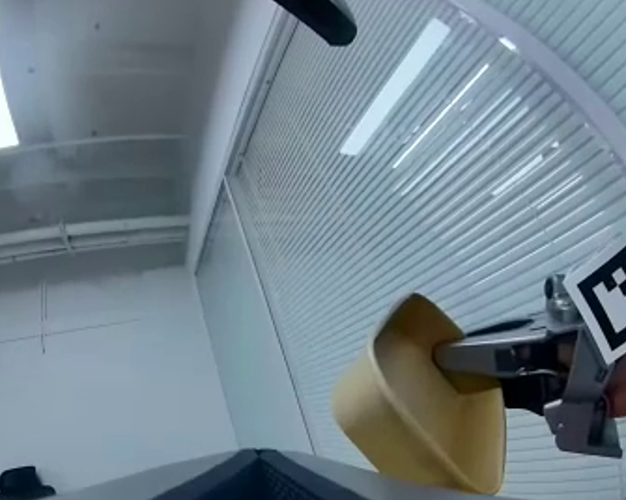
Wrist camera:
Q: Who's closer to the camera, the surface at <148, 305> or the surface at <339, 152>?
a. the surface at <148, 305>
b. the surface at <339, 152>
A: b
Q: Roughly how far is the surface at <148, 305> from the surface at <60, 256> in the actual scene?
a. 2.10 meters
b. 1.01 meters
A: b
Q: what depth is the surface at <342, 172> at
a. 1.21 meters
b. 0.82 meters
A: b
